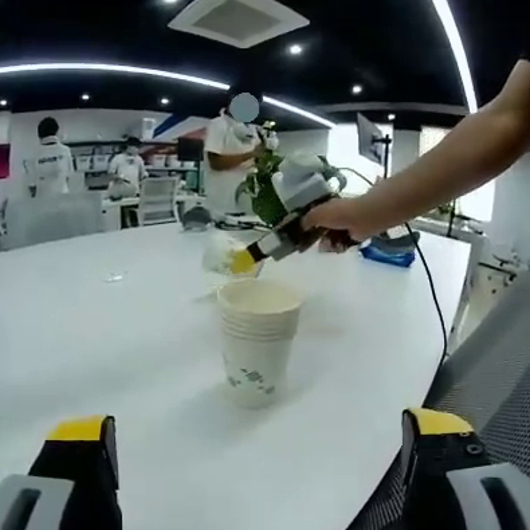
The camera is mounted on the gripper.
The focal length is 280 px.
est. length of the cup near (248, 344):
123 millimetres
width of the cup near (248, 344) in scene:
57 millimetres
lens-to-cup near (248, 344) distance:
222 millimetres
